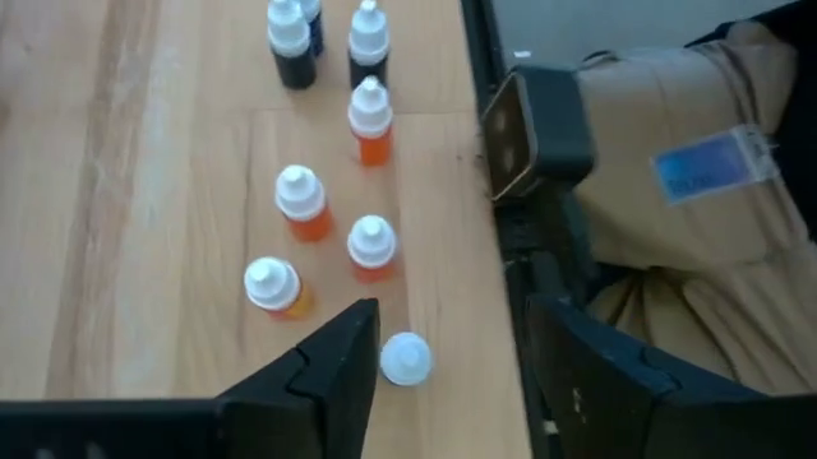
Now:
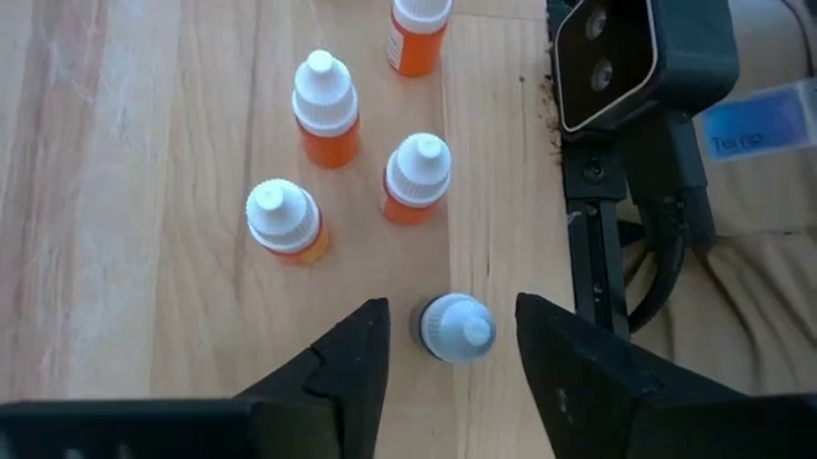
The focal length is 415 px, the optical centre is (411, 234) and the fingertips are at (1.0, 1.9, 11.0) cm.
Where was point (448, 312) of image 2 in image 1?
[400, 349]
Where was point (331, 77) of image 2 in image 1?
[301, 181]
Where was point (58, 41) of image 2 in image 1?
[102, 161]
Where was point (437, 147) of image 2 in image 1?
[377, 226]
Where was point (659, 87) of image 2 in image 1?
[539, 169]
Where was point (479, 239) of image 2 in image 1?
[431, 287]
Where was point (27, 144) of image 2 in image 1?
[80, 239]
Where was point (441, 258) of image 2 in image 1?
[400, 304]
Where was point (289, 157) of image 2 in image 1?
[277, 235]
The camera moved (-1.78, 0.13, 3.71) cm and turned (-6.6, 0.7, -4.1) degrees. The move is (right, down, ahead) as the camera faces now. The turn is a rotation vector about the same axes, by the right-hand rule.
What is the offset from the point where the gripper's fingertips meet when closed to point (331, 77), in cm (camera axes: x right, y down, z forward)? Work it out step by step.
In image 1: (301, 181)
Lens distortion: small
With the camera's turn undone = (301, 181) rotated by (6.6, -0.7, 4.1) degrees = (299, 123)
Shift in y = 123 − 77 = 46 px
Pixels from centre = 123 − 234 = -111 px
Depth = (focal length × move down − pixels from centre × move ahead) / shift = (415 × 0.13 − (-111) × 3.71) / 46 = (53.95 − (-411.81)) / 46 = 465.76 / 46 = 10.1 cm
Right of the camera = (x − centre x) × depth / focal length = (331 − 411) × 10.1 / 415 = -1.9 cm
Down from the camera = (y − centre y) × depth / focal length = (77 − 234) × 10.1 / 415 = -3.8 cm
From the fingertips = (right, down, depth) − fingertips = (-1.9, -3.8, 10.1) − (1.0, 1.9, 11.0) = (-2.9, -5.7, -0.9) cm
Is that point where the fingertips would close? no
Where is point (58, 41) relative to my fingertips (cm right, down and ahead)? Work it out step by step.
In image 1: (102, 161)
Lens distortion: small
With the camera's turn undone = (102, 161) rotated by (6.6, -0.7, 4.1) degrees = (92, 86)
Shift in y = 86 − 41 = 45 px
Pixels from centre = 86 − 234 = -148 px
Depth = (focal length × move down − pixels from centre × move ahead) / shift = (415 × 0.13 − (-148) × 3.71) / 45 = (53.95 − (-549.08)) / 45 = 603.03 / 45 = 13.4 cm
Right of the camera ≈ -11.6 cm
Down from the camera ≈ -6.3 cm
From the fingertips = (right, down, depth) − fingertips = (-11.6, -6.3, 13.4) − (1.0, 1.9, 11.0) = (-12.6, -8.2, 2.4) cm
Is that point where the fingertips would close? no
